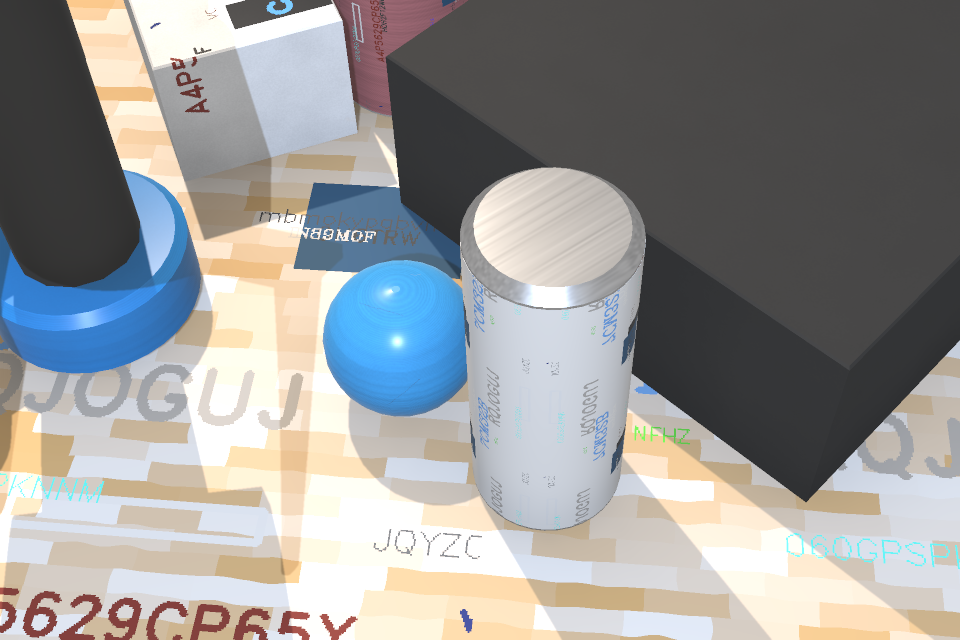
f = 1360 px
Q: Straight-line distance, the ball located at (397, 338) to the can located at (550, 341)? Tell me briefly.
A: I get 95 mm.
Q: Straight-line distance, pixel (953, 497) to pixel (771, 353)? Tell me briefly.
A: I get 98 mm.
Q: Straight-line distance, pixel (21, 101) to pixel (346, 355)? Tell me briefly.
A: I get 135 mm.
Q: Straight-line distance, pixel (35, 320) to pixel (593, 490)? Tell me briefly.
A: I get 212 mm.
Q: Give the depth of pixel (346, 355) relative to the camera. Tell me briefly.
A: About 473 mm.
